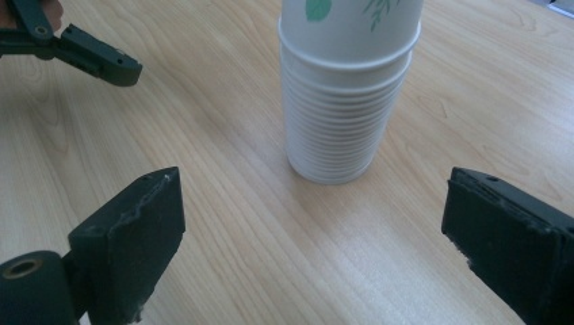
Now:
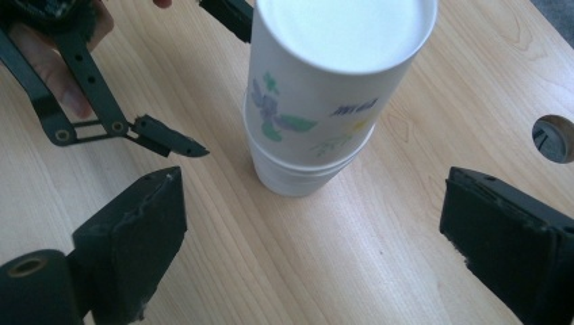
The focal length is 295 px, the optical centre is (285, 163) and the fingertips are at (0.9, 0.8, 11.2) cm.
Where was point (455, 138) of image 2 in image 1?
[497, 108]
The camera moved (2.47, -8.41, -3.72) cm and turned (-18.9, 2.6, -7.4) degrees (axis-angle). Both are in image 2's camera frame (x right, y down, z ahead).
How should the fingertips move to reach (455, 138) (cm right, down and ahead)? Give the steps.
In image 1: (497, 108)
Lens distortion: small
Corrected for the turn = (497, 108) rotated by (18.9, -2.6, 7.4) degrees = (511, 32)
Parallax in y = 32 - 138 = -106 px
Pixels from centre = 32 - 163 = -131 px
Depth = (focal length * move down - pixels from centre * move ahead) / parallax = (295 * (-8.41) - (-131) * (-3.72)) / (-106) = (-2480.95 - 487.32) / (-106) = -2968.27 / (-106) = 28.0 cm
Right of the camera ≈ 16.3 cm
Down from the camera ≈ -2.3 cm
From the fingertips = (right, down, depth) - fingertips = (16.3, -2.3, 28.0) - (0.9, 0.8, 11.2) = (15.4, -3.1, 16.8) cm
Would closing now pinch that exact spot? no
